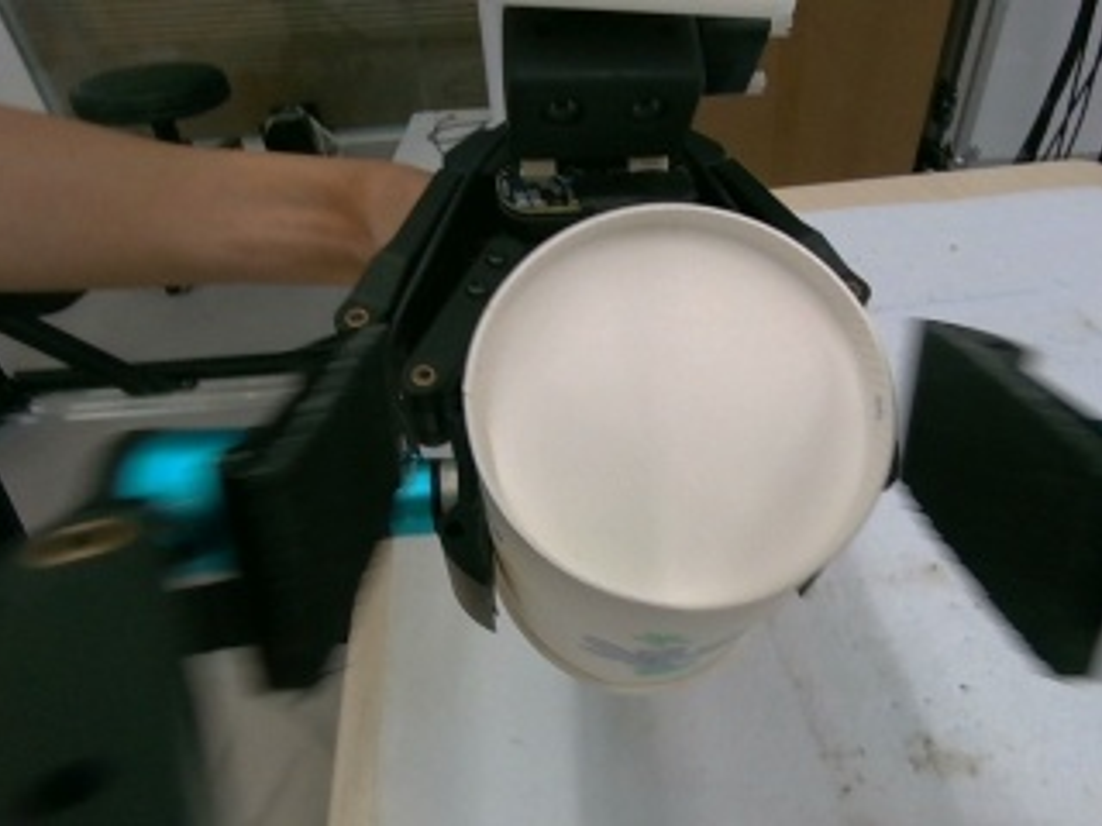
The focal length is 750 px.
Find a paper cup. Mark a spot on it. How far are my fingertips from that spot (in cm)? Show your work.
Where the fingertips would meet: at (650, 469), depth ≈ 11.2 cm
Paper cup: at (680, 418), depth ≈ 9.6 cm
Forward = object depth - fingertip depth = 9.6 - 11.2 = -1.6 cm
Right of the fingertips ≈ 0.2 cm
Down from the fingertips ≈ -0.8 cm
Distance = sqrt(forward^2 + right^2 + down^2) = sqrt((-1.6)^2 + 0.2^2 + (-0.8)^2) = 1.8 cm
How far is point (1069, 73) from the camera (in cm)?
109.4
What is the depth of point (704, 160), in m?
0.177
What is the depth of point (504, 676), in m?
0.263
